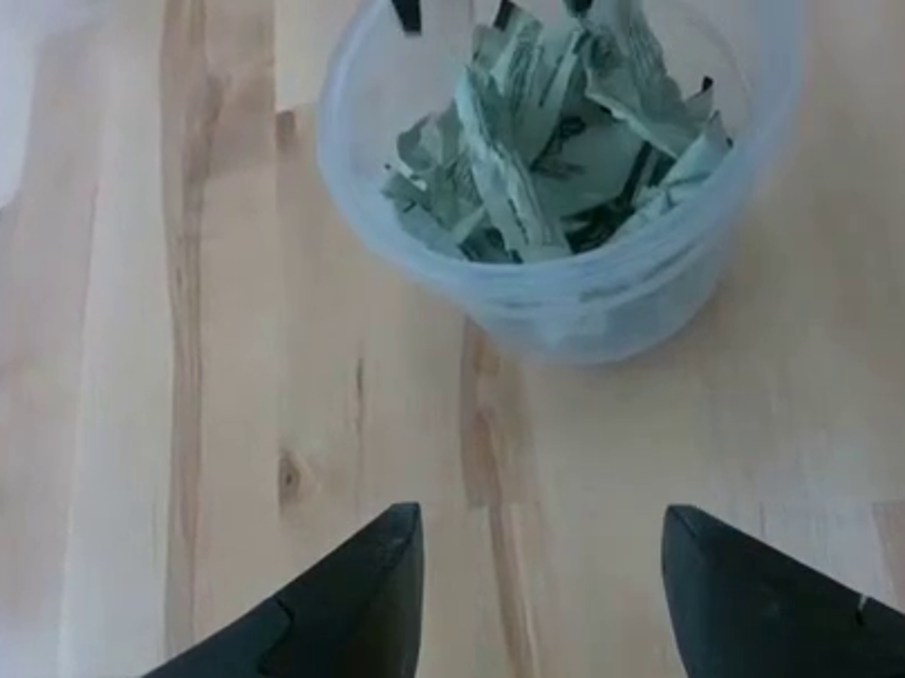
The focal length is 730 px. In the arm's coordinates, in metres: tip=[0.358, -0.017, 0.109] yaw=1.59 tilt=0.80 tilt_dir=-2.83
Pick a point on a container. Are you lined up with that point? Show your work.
Container: pixel (603, 294)
Where the gripper would land if it went straight down: (620, 621)
Offset right in the image ≈ 0.008 m, ignoring height (the point only appears left of the landing spot because of the viewpoint)
Offset up in the image ≈ 0.060 m
Image right, in the arm's axes = (cos(yaw), sin(yaw)) = (cos(1.59), sin(1.59)) = (-0.019, 1.000)
Image up, in the arm's axes = (-sin(yaw), cos(yaw)) = (-1.000, -0.019)
Move = offset right * image right + offset up * image up = 0.008 * (-0.019, 1.000) + 0.060 * (-1.000, -0.019) = (-0.060, 0.007) m
New position = tip + move = (0.358, -0.017) + (-0.060, 0.007) = (0.298, -0.010) m
Length of the move = sqrt((-0.060)^2 + 0.007^2) = 0.060 m
Lined up (within 0.02 m)? 0.060 >= 0.02, so no
